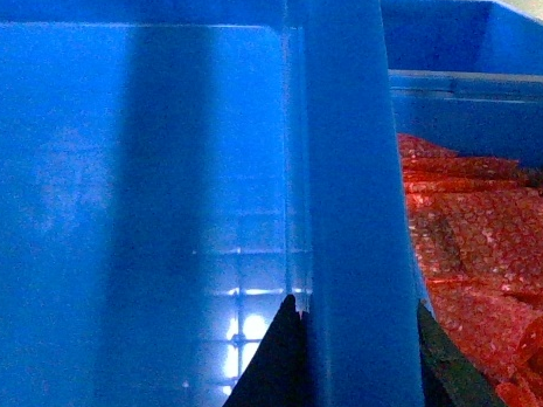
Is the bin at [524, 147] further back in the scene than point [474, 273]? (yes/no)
Yes
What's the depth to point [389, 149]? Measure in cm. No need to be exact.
8 cm
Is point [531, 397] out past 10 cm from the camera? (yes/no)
Yes
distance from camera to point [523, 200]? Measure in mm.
393 mm
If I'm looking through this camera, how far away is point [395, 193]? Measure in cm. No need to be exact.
8 cm
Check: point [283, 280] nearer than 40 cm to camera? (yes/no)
Yes
